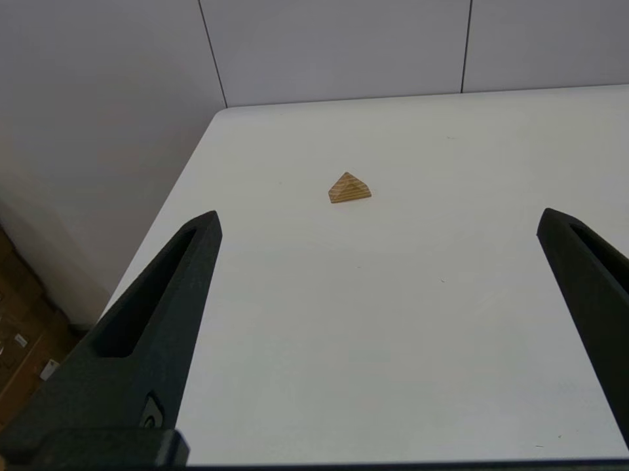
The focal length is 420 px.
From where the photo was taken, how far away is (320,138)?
2.037ft

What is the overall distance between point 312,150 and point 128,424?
1.799 feet

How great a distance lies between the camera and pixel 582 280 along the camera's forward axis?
9.4cm

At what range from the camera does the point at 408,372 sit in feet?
1.046

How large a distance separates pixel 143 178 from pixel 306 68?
39.7cm

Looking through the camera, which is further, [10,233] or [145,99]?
[10,233]

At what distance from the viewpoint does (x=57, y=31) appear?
687mm

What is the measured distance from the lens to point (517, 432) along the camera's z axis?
27.3 cm

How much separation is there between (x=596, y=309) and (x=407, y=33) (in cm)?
64.7

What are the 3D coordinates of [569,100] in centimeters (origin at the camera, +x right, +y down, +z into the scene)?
(40.7, -21.6, 63.7)

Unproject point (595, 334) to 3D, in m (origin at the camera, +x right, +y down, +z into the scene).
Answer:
(0.062, 0.022, 0.087)

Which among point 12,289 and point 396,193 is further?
point 12,289

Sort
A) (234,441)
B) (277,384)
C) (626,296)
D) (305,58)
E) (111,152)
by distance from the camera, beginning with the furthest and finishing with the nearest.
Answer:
(111,152)
(305,58)
(277,384)
(234,441)
(626,296)

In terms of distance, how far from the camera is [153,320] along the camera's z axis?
0.280ft

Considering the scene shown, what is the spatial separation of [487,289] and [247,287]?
22.2 centimetres

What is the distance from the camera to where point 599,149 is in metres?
0.525

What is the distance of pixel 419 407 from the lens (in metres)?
0.297

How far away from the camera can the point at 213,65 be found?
0.700 metres

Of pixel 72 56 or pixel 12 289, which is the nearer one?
pixel 72 56

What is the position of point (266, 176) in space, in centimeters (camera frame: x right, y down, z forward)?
(-6.0, -7.6, 55.6)

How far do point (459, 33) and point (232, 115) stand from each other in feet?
1.253

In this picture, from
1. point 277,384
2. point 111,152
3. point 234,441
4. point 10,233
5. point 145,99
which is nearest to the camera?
point 234,441

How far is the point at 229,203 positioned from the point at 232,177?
5.6 centimetres
